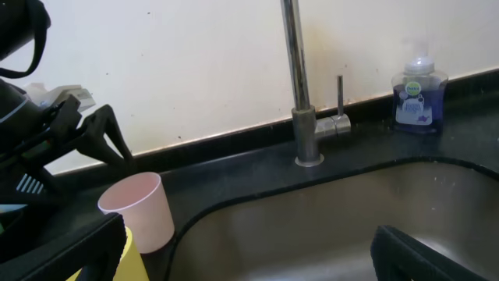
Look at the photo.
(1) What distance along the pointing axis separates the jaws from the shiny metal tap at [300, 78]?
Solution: 28.1 cm
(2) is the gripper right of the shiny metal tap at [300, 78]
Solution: no
